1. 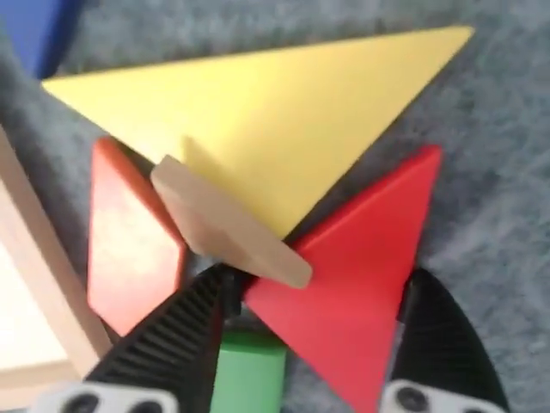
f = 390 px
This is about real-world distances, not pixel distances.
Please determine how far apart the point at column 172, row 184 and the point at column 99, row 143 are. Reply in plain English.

About 3.2 centimetres.

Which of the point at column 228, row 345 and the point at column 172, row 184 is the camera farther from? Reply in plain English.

The point at column 228, row 345 is the more distant one.

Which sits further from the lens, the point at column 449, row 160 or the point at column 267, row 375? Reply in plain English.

My answer is the point at column 267, row 375.

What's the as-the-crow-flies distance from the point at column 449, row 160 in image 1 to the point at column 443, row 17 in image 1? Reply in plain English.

3.6 centimetres or so.

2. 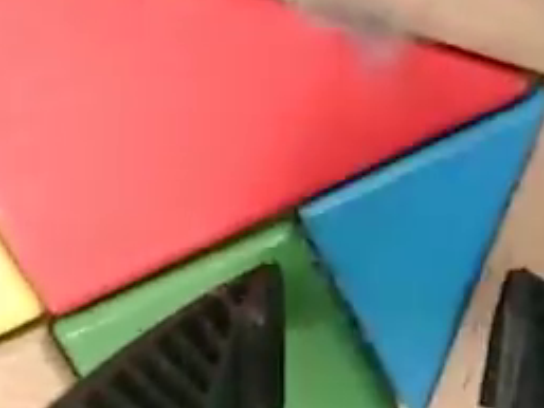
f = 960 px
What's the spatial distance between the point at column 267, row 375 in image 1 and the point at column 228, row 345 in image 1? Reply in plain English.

roughly 1.6 centimetres

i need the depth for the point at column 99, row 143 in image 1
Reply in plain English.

Close to 10.4 centimetres.

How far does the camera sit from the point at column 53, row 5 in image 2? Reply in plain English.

I'd say 12.3 centimetres.

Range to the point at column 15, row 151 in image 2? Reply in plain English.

I'd estimate 13.1 centimetres.

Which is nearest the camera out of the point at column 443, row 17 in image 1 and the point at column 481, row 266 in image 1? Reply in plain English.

Closer: the point at column 443, row 17 in image 1

